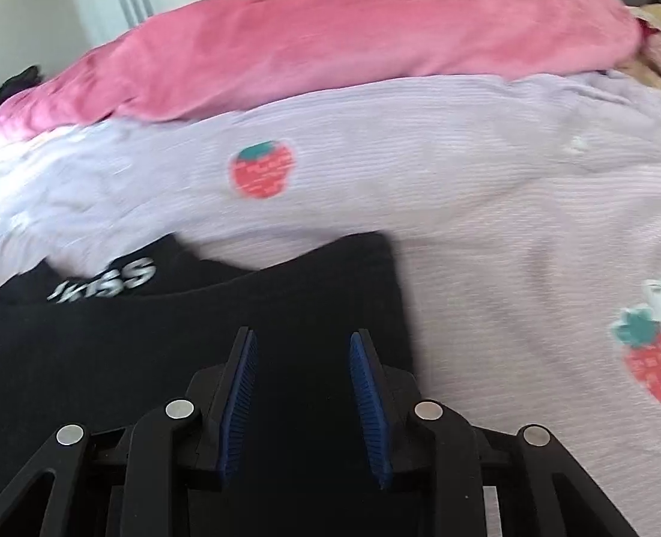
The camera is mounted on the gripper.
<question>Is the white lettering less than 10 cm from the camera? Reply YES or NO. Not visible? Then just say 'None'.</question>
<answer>NO</answer>
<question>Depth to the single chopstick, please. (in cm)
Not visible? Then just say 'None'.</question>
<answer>None</answer>
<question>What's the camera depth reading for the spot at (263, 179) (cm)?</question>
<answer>28.2</answer>
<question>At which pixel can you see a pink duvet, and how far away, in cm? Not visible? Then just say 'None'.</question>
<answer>(337, 35), 32.3 cm</answer>
